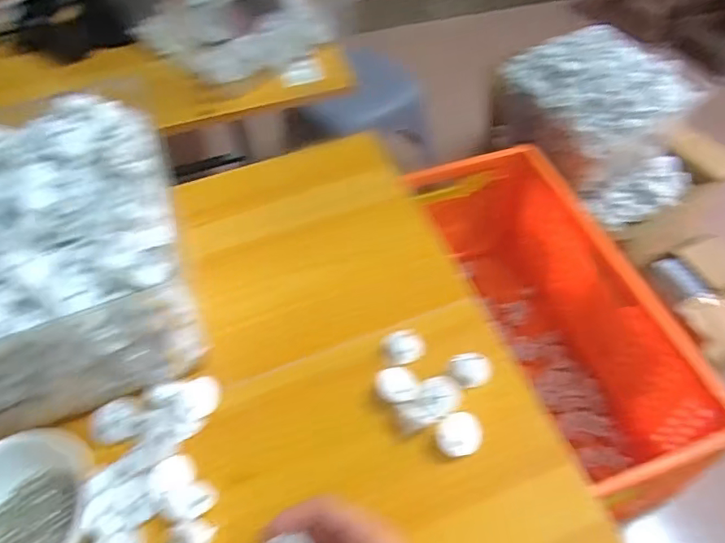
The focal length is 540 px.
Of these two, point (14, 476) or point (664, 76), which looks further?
point (664, 76)

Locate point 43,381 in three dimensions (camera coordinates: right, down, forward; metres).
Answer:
(-0.239, 0.083, 0.424)

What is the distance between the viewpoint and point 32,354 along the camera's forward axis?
1.320ft

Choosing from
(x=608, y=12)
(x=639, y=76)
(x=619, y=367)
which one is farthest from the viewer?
(x=608, y=12)

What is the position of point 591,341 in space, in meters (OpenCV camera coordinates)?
(0.400, 0.123, 0.909)

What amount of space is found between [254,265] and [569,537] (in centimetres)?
39.1

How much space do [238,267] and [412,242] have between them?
19.0cm

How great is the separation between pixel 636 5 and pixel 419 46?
0.740 m

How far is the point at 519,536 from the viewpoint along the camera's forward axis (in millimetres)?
400

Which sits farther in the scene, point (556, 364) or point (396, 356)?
point (556, 364)

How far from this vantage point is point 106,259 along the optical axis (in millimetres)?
426

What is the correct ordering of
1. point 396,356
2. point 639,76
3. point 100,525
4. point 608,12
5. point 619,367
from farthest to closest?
point 608,12
point 639,76
point 619,367
point 396,356
point 100,525

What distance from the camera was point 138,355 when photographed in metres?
0.456

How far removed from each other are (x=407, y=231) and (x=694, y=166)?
0.787 m

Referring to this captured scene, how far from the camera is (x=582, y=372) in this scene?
0.951 metres

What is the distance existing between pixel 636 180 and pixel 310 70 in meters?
0.639

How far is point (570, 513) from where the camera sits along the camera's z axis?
39.8 cm

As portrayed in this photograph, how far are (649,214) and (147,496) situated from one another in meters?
0.939

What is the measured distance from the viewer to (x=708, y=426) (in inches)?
26.96

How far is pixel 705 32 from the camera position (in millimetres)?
1316

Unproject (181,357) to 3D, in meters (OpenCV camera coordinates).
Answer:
(-0.154, 0.073, 0.472)

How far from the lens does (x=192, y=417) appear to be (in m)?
0.468
